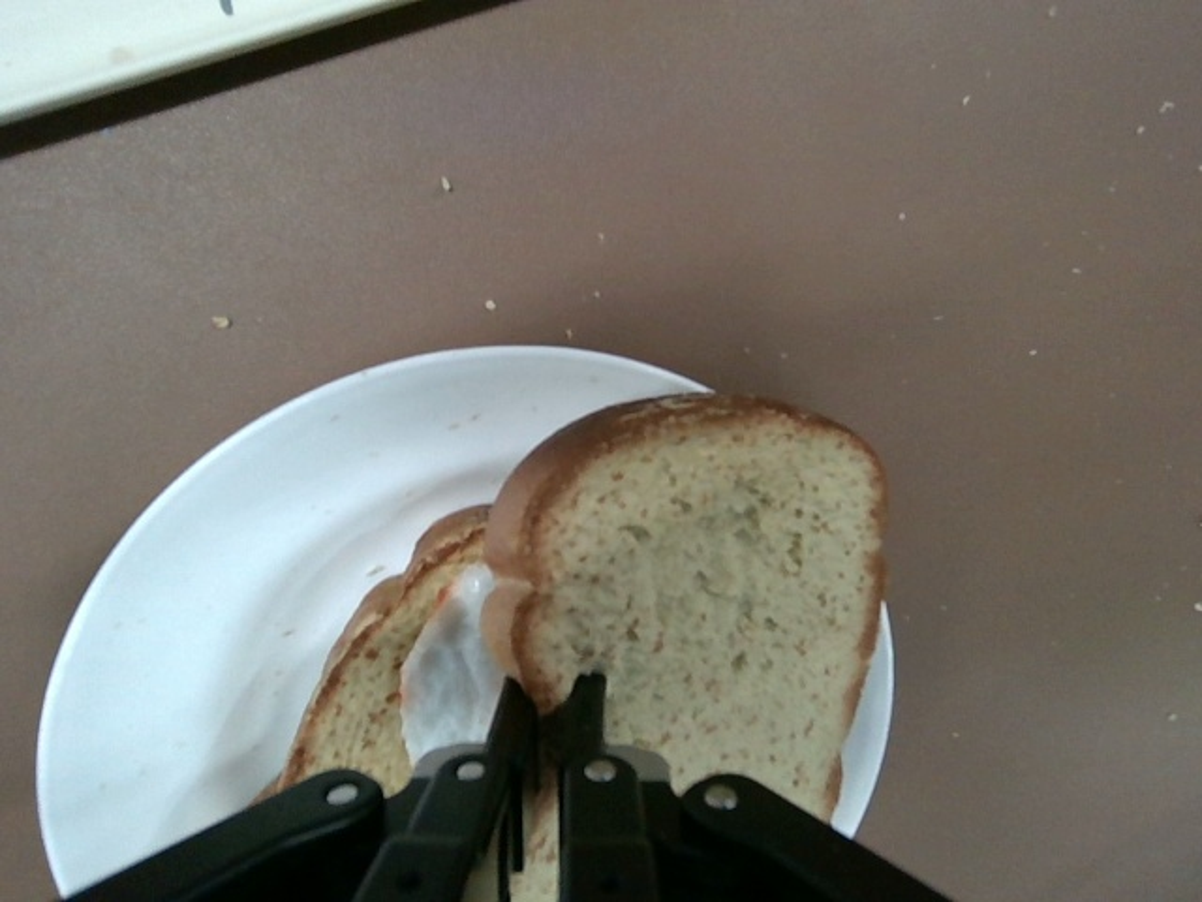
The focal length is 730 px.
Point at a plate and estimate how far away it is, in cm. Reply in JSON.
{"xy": [246, 585], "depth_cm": 17.9}
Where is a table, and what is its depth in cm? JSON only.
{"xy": [938, 247], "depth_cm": 22.7}
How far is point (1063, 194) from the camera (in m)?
0.233
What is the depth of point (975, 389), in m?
0.241
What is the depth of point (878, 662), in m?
0.215
